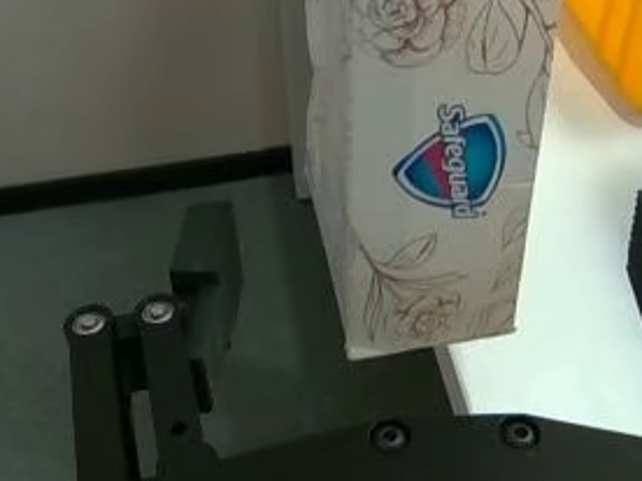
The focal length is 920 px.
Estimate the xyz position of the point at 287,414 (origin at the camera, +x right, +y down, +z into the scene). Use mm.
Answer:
(-39, 209, 1150)

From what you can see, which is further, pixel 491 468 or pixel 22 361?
pixel 22 361

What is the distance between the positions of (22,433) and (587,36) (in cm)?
91.1

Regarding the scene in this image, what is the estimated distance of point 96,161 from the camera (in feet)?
4.368

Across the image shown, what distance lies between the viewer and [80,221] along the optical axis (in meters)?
1.354

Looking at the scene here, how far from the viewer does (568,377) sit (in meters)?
0.350

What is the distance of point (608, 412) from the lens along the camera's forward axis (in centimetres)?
34.1

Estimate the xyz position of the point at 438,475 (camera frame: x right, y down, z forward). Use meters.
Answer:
(0.016, 0.032, 0.128)

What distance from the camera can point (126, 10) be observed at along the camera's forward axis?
1130 mm

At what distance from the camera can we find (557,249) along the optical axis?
387 millimetres

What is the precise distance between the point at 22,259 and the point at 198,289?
122.8 centimetres

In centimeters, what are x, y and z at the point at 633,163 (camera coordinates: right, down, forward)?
(14.4, -3.5, 41.1)

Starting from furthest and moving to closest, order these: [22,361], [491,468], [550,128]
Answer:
1. [22,361]
2. [550,128]
3. [491,468]

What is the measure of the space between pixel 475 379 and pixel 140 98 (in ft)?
3.208

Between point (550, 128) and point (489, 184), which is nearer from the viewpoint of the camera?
point (489, 184)

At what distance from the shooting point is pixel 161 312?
155 mm

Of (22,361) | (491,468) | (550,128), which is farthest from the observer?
(22,361)

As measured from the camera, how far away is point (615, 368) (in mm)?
352

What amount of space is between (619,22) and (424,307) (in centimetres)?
28.1

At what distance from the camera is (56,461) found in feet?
3.704

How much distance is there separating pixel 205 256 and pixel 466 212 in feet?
0.169

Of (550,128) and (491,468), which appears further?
(550,128)

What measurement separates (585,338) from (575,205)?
0.068m
